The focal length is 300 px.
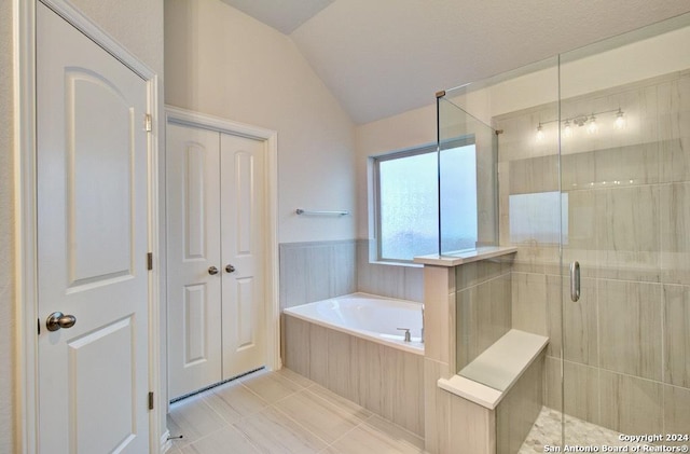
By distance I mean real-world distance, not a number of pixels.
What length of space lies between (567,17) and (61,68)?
2571 millimetres

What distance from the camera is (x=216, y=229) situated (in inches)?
90.7

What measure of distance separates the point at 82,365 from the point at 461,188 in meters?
2.17

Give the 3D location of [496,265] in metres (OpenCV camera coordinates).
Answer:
(1.01, 0.26, 2.02)

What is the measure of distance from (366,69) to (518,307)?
2.31 meters

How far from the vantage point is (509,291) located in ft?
7.02

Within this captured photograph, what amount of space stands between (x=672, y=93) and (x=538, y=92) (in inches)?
26.0

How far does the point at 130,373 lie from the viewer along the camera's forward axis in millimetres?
1419

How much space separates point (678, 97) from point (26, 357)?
10.1ft

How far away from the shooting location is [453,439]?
152 centimetres

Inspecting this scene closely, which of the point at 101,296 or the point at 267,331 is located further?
the point at 267,331

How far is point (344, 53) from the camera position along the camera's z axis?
8.79 feet

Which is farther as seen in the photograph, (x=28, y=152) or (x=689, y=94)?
(x=689, y=94)

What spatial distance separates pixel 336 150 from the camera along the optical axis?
10.4 ft

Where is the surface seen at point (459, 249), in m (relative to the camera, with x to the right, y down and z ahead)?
(0.71, 0.14, 1.88)

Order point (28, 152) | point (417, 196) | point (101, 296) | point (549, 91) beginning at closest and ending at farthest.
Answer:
point (28, 152), point (101, 296), point (549, 91), point (417, 196)

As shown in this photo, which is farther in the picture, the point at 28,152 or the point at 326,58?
the point at 326,58

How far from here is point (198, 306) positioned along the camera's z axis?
87.4 inches

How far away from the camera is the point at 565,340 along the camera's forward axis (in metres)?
2.01

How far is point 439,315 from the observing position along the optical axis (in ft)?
5.19

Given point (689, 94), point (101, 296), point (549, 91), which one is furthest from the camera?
point (549, 91)

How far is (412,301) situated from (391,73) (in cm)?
207

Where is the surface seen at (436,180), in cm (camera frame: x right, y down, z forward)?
(86, -44, 287)
